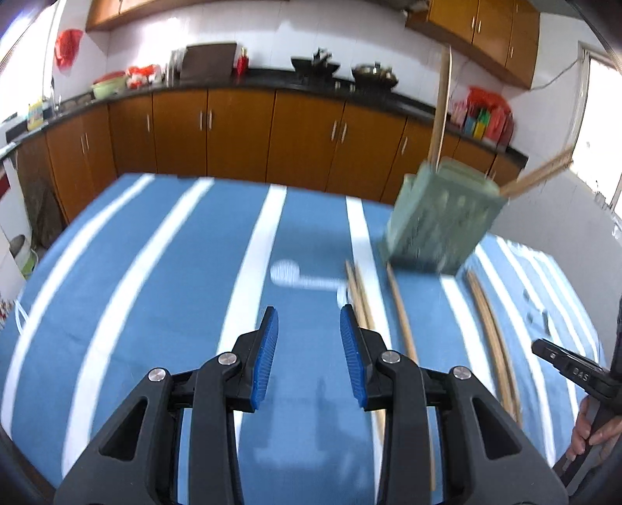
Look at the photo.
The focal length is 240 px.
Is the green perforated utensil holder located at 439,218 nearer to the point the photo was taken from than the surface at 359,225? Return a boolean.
True

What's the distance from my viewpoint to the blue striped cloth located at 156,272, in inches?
Its depth is about 8.8 in.

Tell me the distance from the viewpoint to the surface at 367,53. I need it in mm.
It's about 1272 mm away.

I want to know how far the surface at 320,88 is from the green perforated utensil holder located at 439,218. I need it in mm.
It's about 1192 mm.

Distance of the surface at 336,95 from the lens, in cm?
106.6 cm or so.

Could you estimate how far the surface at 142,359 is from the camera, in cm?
Close to 15.3 cm.

